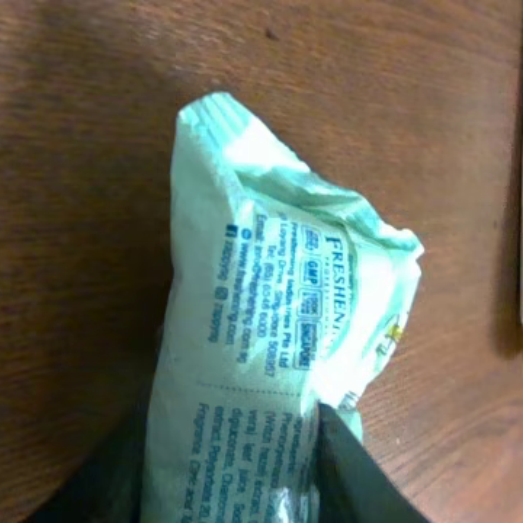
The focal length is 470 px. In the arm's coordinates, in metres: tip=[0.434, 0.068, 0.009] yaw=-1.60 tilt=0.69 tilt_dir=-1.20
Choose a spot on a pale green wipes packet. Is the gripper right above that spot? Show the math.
Pale green wipes packet: at (281, 291)
Spot straight below the gripper: (217, 432)
Error right in the image ≈ 0.000 m
Error up in the image ≈ 0.032 m
Image right, in the arm's axes = (cos(yaw), sin(yaw)) = (cos(-1.60), sin(-1.60)) = (-0.029, -1.000)
Image up, in the arm's axes = (-sin(yaw), cos(yaw)) = (1.000, -0.029)
Move = error right * image right + error up * image up = 0.000 * (-0.029, -1.000) + 0.032 * (1.000, -0.029) = (0.032, -0.001) m
Target = tip + move = (0.434, 0.068) + (0.032, -0.001) = (0.466, 0.067) m
Length of the move = sqrt(0.032^2 + (-0.001)^2) = 0.032 m
Lined up (within 0.02 m)? 0.032 >= 0.02, so no
